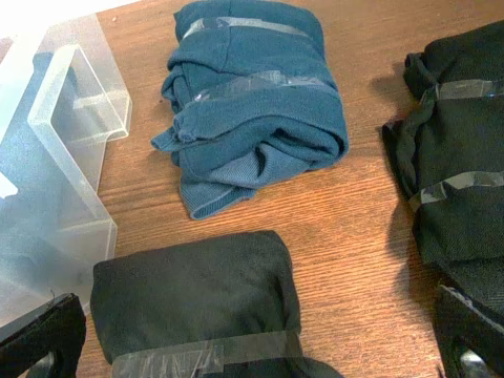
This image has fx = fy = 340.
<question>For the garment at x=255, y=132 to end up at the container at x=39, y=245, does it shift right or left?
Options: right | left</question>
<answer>left</answer>
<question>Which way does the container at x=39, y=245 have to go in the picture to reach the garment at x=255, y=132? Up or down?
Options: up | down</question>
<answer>up</answer>
